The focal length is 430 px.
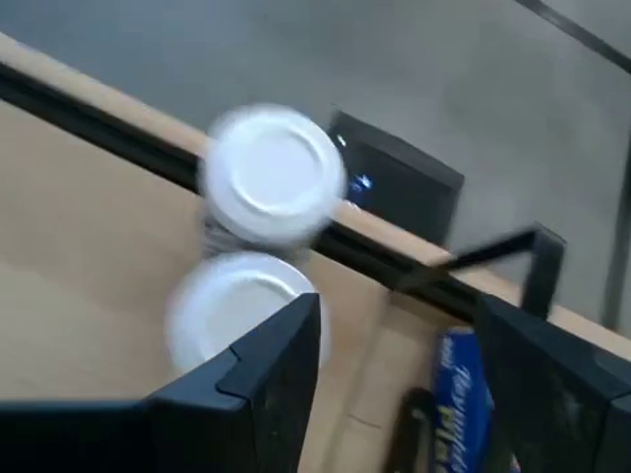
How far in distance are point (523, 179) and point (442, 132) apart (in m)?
0.32

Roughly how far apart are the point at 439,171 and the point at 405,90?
0.73 meters

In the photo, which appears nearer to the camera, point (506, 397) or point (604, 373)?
point (604, 373)

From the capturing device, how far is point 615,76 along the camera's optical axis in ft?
5.07

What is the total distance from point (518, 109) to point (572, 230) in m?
0.45

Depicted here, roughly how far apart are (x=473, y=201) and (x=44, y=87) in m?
1.20

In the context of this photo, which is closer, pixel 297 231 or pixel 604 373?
pixel 604 373

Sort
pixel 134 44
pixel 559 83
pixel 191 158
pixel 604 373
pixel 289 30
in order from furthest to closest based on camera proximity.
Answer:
1. pixel 559 83
2. pixel 289 30
3. pixel 134 44
4. pixel 191 158
5. pixel 604 373

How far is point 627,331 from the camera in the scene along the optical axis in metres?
1.29

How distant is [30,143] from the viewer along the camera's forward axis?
229mm

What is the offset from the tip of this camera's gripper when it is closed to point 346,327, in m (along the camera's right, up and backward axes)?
(-0.004, -0.033, -0.135)

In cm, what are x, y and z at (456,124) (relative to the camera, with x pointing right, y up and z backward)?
(45.6, 36.2, -133.0)

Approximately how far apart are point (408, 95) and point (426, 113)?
82mm

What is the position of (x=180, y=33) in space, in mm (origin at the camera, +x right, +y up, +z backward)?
(-367, 560, -1214)

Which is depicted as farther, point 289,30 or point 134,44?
point 289,30

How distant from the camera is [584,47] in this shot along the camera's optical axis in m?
1.55

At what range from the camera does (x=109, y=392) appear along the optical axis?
8.24 inches

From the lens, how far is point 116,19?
3.888ft

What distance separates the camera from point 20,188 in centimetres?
22.3

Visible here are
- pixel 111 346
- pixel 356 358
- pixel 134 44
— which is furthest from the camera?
pixel 134 44

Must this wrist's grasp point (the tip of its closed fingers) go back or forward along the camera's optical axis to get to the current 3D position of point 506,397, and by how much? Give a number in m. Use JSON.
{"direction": "back", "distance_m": 0.023}

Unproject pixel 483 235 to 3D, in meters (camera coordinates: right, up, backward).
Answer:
(0.512, 0.002, -1.253)

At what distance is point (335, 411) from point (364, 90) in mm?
1199

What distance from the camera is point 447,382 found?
0.868 feet

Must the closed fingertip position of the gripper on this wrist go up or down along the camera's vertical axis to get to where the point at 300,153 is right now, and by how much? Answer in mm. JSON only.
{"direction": "up", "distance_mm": 47}

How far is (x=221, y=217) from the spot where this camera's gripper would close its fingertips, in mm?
65

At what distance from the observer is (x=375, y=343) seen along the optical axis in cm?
28.7
